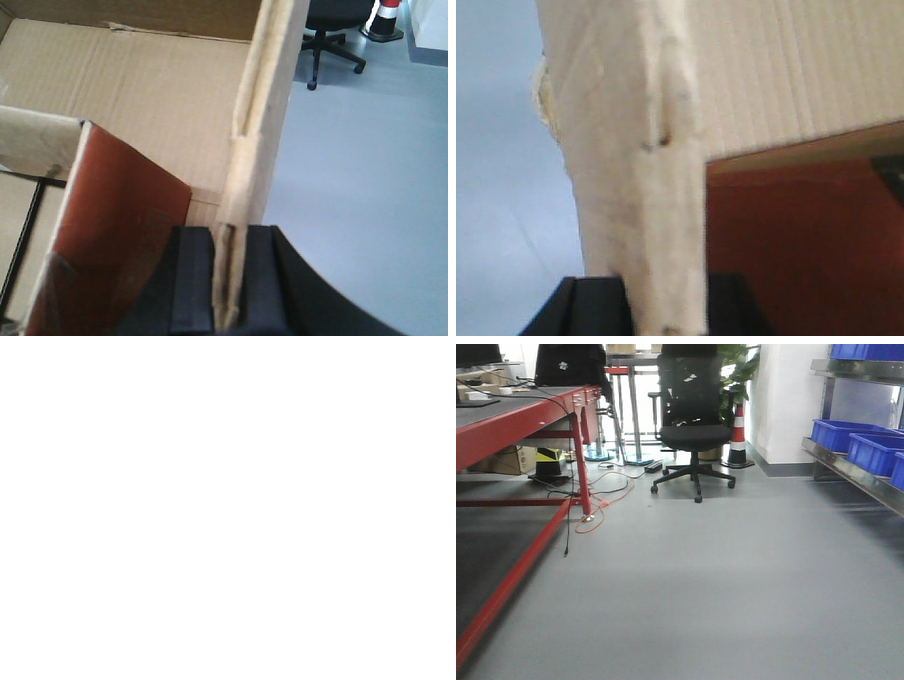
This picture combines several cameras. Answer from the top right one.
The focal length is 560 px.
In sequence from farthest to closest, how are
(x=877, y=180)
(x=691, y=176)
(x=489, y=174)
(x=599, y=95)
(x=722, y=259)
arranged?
(x=489, y=174) > (x=722, y=259) > (x=877, y=180) > (x=599, y=95) > (x=691, y=176)

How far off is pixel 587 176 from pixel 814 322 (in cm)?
11.9

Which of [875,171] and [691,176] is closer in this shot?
[691,176]

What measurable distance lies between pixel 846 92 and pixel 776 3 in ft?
0.191

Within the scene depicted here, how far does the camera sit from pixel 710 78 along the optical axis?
27.9 cm

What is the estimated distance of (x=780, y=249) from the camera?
0.759 ft

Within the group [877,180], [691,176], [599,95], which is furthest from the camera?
[877,180]

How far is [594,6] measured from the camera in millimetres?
116

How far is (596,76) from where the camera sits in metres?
0.123

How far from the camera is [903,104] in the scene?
304 mm

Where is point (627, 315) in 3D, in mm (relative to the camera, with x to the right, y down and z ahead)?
(-9, 25, 96)

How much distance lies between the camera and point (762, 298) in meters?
0.254

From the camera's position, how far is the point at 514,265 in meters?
1.115

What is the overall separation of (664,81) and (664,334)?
0.124 feet

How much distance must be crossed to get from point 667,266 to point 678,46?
0.034 meters

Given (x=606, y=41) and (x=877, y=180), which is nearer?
(x=606, y=41)

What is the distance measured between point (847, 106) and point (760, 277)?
0.338 feet

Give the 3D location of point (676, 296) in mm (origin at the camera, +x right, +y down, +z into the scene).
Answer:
(-1, 19, 85)

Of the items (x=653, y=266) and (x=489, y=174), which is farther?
(x=489, y=174)

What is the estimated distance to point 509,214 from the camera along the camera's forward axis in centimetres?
108.7

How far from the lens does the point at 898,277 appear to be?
169 millimetres

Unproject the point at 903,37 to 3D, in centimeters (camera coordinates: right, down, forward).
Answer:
(11.8, -6.9, 30.7)

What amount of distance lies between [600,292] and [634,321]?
11 mm
